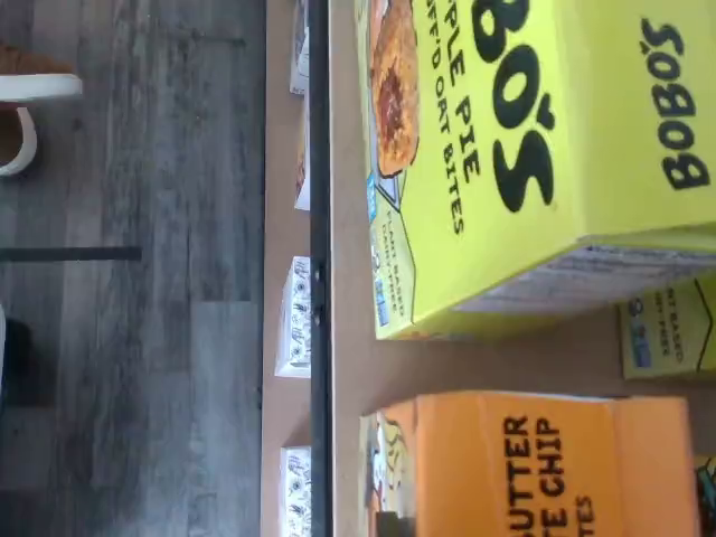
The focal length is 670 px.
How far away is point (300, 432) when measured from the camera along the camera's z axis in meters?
0.886

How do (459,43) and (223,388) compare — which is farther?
(223,388)

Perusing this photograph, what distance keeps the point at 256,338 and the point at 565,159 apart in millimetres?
873

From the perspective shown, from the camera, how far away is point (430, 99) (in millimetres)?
204

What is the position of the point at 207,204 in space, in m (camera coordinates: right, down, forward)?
(-0.241, -0.115, 1.015)

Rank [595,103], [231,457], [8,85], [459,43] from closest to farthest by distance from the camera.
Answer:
[595,103] → [459,43] → [8,85] → [231,457]

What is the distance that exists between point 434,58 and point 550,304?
0.263ft

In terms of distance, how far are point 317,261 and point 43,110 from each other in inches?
34.33

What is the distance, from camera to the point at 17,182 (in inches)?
38.19

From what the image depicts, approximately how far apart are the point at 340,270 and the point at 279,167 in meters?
0.725

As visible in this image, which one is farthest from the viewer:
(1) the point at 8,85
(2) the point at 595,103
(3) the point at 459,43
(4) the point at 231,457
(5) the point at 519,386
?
(4) the point at 231,457

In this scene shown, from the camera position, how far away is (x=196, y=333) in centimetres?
96.5

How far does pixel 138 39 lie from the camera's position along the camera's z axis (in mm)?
1059

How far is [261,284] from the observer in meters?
1.001

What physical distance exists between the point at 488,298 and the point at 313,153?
6.91 inches

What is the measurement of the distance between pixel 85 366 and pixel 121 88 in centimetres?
42.3

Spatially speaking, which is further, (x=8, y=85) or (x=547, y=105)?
(x=8, y=85)

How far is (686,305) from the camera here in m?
0.256

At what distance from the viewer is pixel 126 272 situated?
0.967 metres

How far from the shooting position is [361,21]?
11.23 inches

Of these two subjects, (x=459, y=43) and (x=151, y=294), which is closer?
(x=459, y=43)

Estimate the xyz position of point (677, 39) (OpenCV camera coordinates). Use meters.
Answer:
(0.065, -0.051, 0.142)

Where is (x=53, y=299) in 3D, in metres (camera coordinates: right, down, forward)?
(-0.435, 0.025, 0.939)
